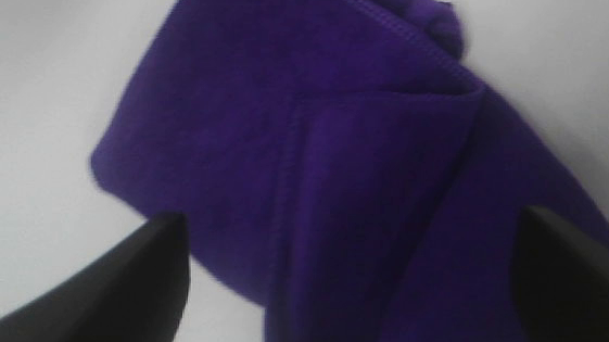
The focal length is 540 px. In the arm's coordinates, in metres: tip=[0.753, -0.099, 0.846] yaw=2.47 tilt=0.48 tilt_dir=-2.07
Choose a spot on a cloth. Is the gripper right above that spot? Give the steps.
Cloth: pixel (351, 176)
Spot straight below the gripper: (362, 215)
Gap right in the picture ≈ -0.004 m
Gap up in the picture ≈ 0.015 m
Picture right, in the arm's axes = (cos(yaw), sin(yaw)) = (cos(2.47), sin(2.47)) = (-0.783, 0.622)
Picture up, in the arm's axes = (-sin(yaw), cos(yaw)) = (-0.622, -0.783)
Move = gap right * picture right + gap up * picture up = -0.004 * (-0.783, 0.622) + 0.015 * (-0.622, -0.783) = (-0.006, -0.014) m
Goal = tip + move = (0.753, -0.099) + (-0.006, -0.014) = (0.747, -0.113) m
Distance to move = sqrt((-0.006)^2 + (-0.014)^2) = 0.015 m
Lined up (within 0.02 m)? 0.015 < 0.02, so yes
